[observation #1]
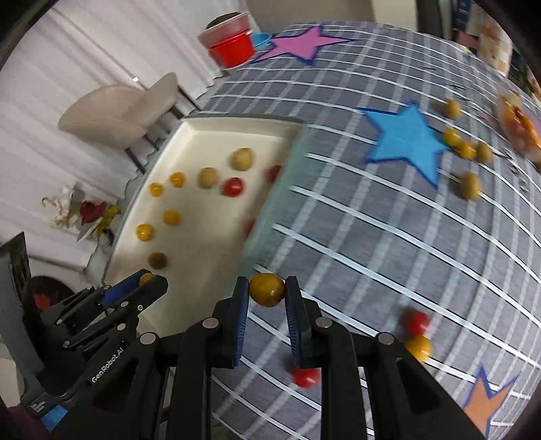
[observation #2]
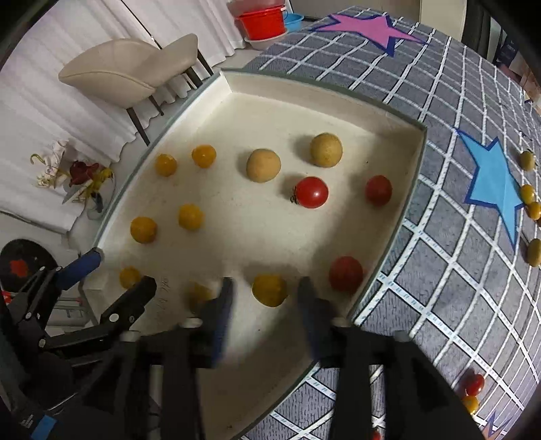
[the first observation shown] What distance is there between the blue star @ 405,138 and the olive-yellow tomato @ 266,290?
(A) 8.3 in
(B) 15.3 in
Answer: A
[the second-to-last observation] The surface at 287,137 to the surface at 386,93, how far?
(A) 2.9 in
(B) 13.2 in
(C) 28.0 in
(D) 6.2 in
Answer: D
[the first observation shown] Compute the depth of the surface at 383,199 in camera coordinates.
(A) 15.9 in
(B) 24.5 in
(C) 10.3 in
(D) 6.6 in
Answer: D
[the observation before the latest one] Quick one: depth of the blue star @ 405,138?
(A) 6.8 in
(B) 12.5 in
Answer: A
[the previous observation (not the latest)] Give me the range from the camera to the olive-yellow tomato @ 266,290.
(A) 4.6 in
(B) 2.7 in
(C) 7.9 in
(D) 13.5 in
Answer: A
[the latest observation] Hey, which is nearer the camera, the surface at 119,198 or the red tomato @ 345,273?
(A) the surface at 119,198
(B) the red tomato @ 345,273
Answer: B
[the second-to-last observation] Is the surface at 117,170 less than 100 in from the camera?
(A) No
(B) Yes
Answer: B
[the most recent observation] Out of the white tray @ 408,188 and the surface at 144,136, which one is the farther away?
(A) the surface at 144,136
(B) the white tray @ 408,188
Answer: A
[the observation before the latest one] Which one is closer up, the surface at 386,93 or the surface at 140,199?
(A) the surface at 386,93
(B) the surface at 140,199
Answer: A
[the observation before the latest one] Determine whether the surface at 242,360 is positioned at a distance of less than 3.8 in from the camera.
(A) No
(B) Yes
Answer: A
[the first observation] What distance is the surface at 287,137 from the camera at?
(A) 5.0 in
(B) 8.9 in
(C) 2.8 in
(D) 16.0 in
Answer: B
